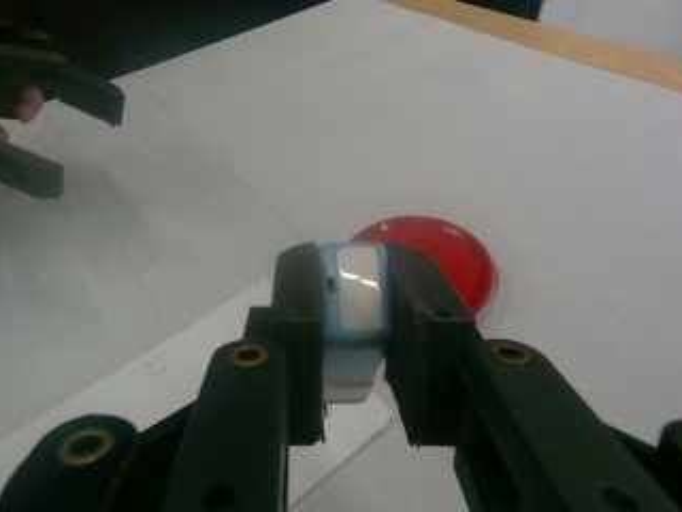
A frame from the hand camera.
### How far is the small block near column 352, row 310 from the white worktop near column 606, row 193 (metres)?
0.253m

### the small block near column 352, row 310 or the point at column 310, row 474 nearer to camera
The small block near column 352, row 310

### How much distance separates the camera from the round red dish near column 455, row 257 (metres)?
0.240m

